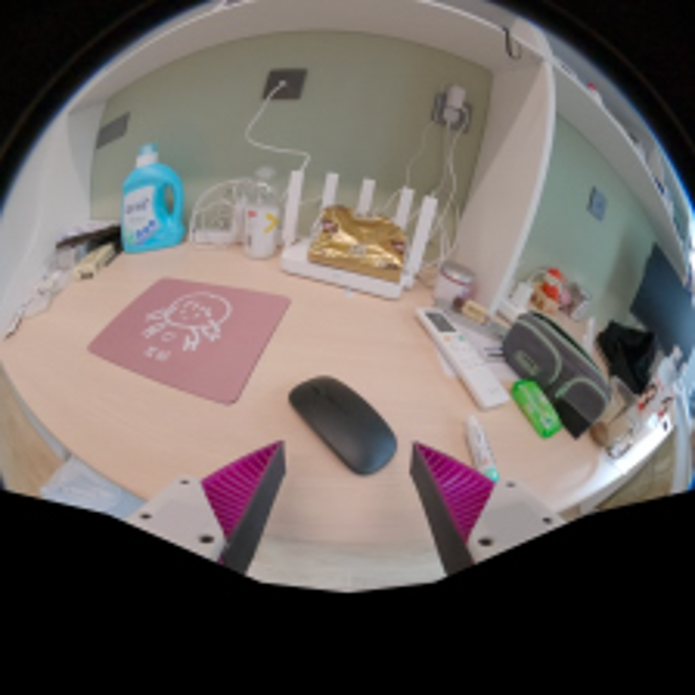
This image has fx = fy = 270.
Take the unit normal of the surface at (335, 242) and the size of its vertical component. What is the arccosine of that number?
48°

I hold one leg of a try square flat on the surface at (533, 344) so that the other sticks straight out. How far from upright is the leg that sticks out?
87°

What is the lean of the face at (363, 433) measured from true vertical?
79°

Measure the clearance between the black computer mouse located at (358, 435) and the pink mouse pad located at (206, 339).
54 millimeters

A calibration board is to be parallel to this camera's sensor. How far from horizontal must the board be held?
51°

